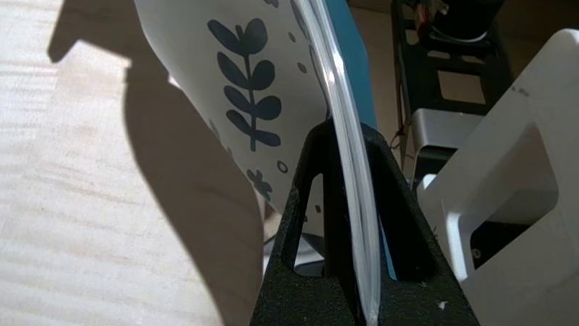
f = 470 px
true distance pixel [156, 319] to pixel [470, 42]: 517 millimetres
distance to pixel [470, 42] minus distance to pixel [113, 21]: 265 millimetres
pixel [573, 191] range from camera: 256 millimetres
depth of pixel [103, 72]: 293 millimetres
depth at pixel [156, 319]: 223 millimetres
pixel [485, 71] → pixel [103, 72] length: 472 millimetres
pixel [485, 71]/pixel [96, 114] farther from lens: Pixel [485, 71]
